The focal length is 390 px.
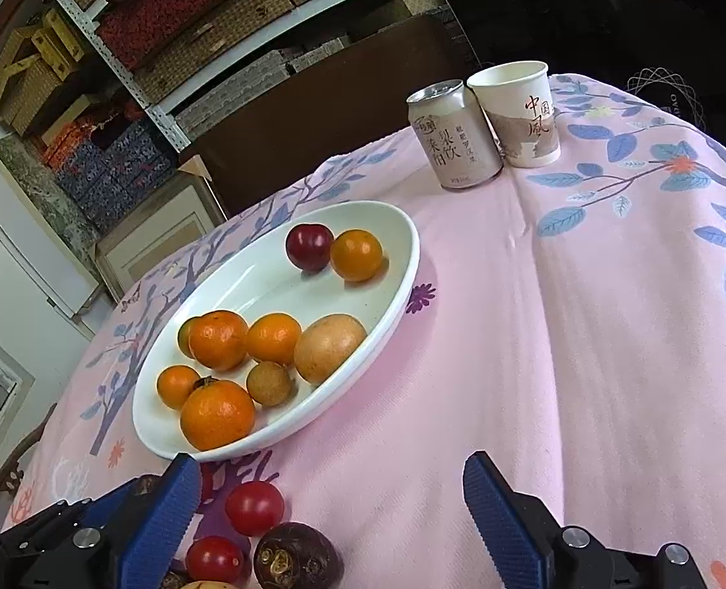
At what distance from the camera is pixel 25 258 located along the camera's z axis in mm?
1073

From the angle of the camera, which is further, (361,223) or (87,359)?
(87,359)

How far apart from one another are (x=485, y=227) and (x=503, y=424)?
164 mm

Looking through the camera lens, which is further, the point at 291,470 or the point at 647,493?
the point at 291,470

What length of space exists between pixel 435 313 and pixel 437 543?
0.138 metres

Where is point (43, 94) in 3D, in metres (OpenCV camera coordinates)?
(-1.160, -0.829, 0.981)

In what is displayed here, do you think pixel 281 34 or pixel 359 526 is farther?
pixel 281 34

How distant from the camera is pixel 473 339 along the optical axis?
209 mm

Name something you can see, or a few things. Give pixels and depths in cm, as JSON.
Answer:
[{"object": "paper cup", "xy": [520, 113], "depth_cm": 27.8}, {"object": "metal can", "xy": [453, 135], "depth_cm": 30.8}]

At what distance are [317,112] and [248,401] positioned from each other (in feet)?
3.292

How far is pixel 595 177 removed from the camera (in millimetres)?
256

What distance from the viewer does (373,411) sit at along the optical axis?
206 millimetres

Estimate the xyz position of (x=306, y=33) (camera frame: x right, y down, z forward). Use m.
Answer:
(-0.153, -0.814, 1.015)

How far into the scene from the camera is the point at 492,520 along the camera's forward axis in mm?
85

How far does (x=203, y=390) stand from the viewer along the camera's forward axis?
0.209m

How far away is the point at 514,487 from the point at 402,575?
5.9 cm

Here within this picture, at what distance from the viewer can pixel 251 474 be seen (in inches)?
8.21

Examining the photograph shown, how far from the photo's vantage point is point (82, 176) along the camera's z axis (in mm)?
1246
